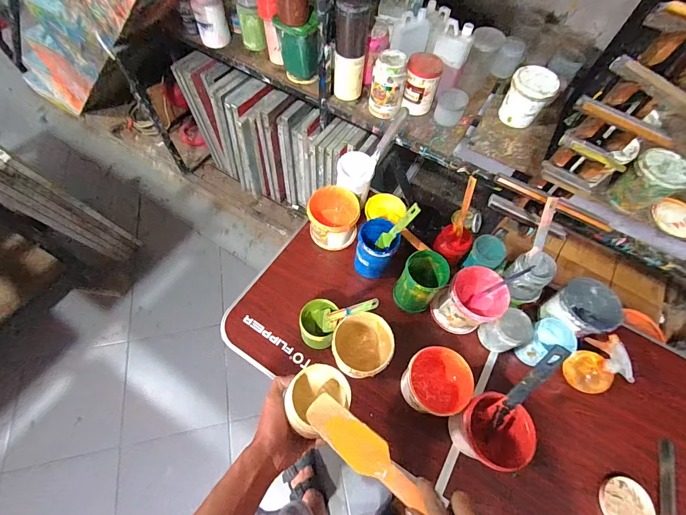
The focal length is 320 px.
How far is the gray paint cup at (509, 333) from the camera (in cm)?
75.6
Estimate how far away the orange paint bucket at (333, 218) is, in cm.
85.4
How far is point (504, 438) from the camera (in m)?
0.592
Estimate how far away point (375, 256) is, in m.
0.776
